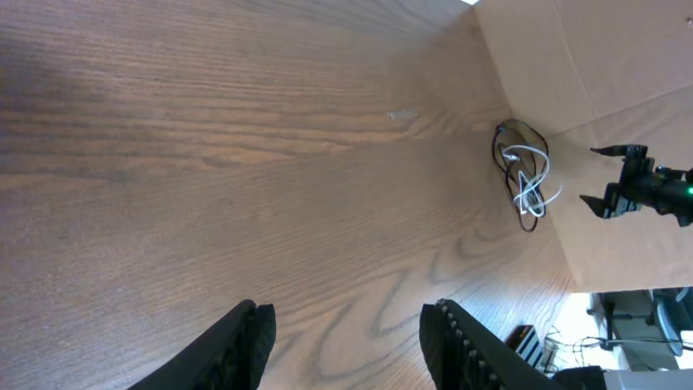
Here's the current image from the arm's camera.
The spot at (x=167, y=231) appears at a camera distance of 11.7 inches.
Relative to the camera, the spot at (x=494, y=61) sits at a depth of 37.3 inches.
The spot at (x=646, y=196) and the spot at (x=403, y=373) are 20.1 inches apart.
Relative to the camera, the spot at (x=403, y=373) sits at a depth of 17.1 inches.
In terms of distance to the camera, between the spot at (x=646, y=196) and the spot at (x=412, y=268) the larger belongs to the spot at (x=646, y=196).
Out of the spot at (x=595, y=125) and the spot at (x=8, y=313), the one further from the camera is the spot at (x=595, y=125).
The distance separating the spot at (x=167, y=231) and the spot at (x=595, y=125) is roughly 36.4 inches.
